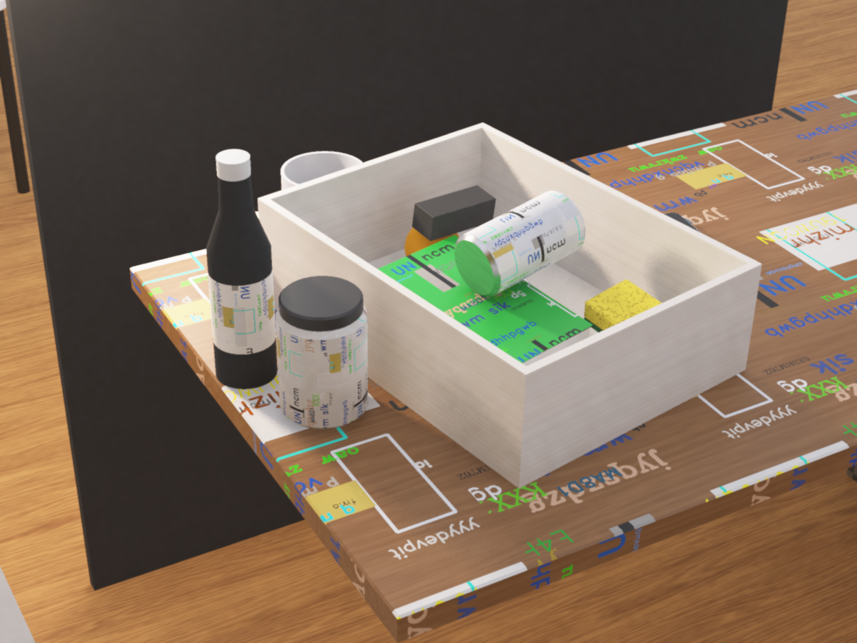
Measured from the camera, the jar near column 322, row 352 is 1.30 metres away.
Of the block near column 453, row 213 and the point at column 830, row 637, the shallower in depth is the block near column 453, row 213.
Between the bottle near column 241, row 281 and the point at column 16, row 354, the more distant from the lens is the point at column 16, row 354.
